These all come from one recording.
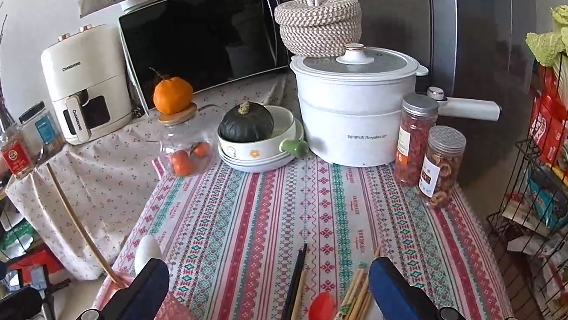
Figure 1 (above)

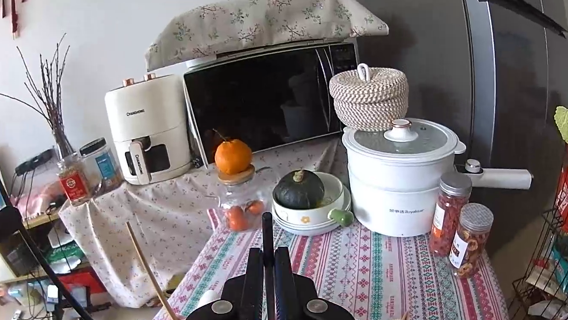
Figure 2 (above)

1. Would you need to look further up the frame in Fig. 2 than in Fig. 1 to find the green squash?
no
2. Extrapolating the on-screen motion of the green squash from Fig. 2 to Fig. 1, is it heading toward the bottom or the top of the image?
the top
